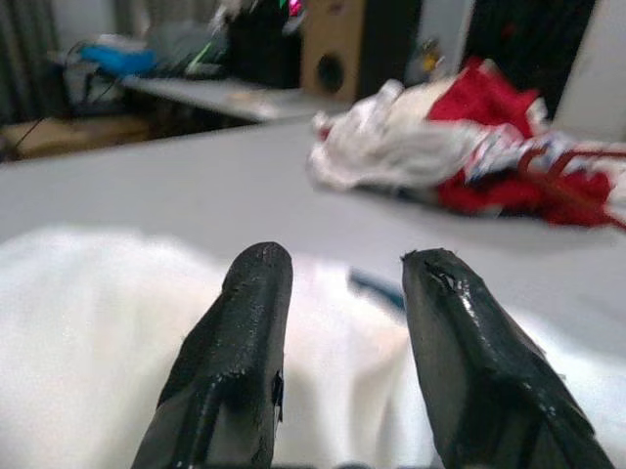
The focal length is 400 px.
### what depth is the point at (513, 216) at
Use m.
about 0.519 m

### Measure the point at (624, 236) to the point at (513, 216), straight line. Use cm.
about 13.7 cm

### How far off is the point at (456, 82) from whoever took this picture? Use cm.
about 66.4 cm

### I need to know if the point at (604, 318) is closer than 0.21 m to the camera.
no

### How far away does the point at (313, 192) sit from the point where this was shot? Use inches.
about 21.1 in

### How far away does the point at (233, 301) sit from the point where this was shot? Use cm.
about 7.1 cm

